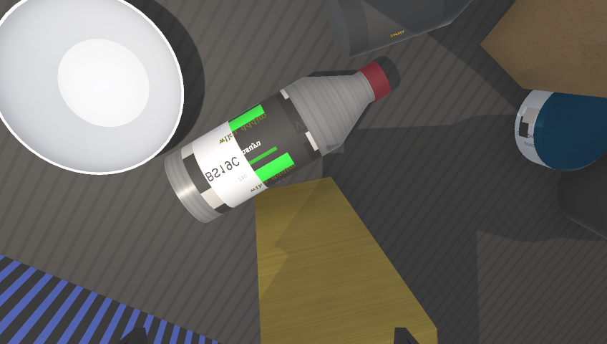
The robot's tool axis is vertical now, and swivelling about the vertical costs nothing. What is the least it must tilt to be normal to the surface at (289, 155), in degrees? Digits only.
19
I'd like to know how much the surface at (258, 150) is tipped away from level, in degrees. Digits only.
10
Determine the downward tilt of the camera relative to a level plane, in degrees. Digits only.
71
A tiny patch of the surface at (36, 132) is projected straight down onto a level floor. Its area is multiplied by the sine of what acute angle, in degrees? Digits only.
41
